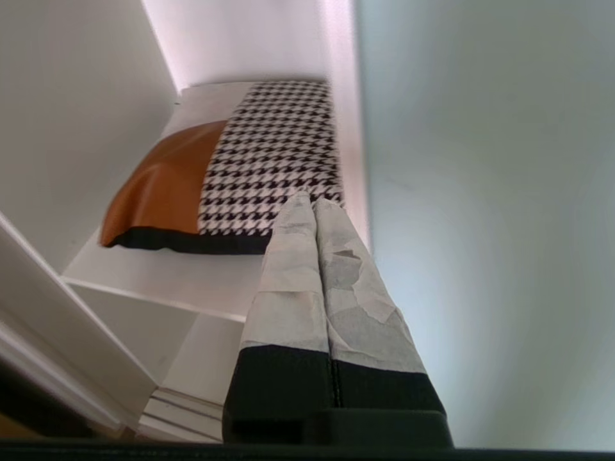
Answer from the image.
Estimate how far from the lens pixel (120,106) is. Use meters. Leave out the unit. 0.772
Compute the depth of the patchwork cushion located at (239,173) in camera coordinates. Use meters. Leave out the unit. 0.594
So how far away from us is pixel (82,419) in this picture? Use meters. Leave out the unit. 1.007
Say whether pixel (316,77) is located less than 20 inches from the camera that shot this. No
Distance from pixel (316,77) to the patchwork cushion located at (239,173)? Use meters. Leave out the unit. 0.326
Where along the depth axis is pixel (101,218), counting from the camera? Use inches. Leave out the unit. 30.0
